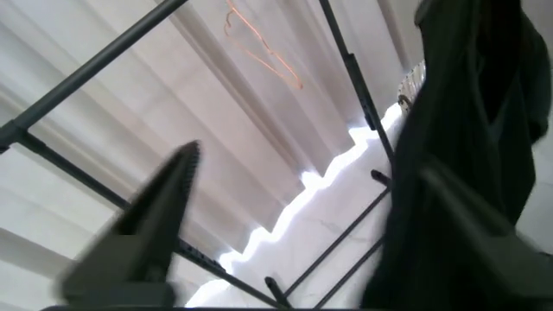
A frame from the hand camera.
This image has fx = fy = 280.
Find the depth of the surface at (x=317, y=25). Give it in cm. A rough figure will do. 116 centimeters
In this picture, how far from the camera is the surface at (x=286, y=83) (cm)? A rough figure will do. 121 centimeters
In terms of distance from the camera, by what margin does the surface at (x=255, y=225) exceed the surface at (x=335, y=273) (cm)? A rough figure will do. 28 centimeters
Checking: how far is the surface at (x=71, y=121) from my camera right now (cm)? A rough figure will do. 89 centimeters
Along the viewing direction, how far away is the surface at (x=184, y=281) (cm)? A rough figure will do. 134 centimeters
